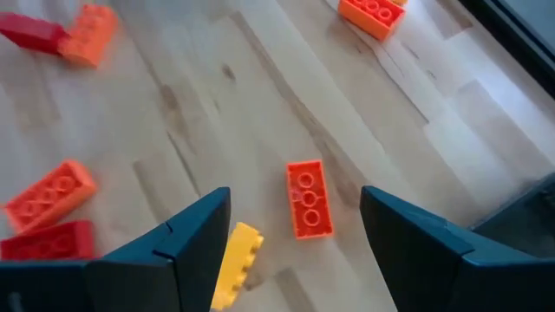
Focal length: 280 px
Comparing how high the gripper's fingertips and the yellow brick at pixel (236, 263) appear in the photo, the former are higher.
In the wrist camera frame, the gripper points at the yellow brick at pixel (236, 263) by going down.
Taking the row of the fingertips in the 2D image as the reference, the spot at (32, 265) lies below it.
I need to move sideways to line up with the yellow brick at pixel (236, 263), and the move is 4.1 cm left.
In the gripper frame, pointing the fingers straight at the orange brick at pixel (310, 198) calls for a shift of 1.8 cm right and 6.4 cm down.
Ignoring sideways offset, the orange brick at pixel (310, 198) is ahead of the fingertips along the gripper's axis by 11.6 cm.
